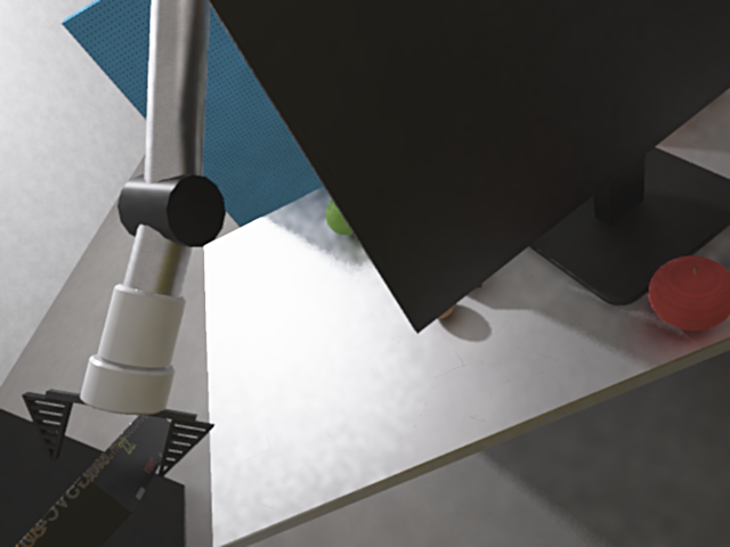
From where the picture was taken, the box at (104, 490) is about 33 centimetres away.
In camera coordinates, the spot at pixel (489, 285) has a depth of 66 centimetres.
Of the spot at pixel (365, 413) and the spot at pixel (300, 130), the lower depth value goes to the spot at pixel (300, 130).
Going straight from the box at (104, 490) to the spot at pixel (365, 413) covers 34 centimetres.
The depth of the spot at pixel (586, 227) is 64 centimetres.
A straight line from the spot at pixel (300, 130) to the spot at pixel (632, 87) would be 34 centimetres long.
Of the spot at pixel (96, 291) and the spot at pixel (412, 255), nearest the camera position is the spot at pixel (412, 255).
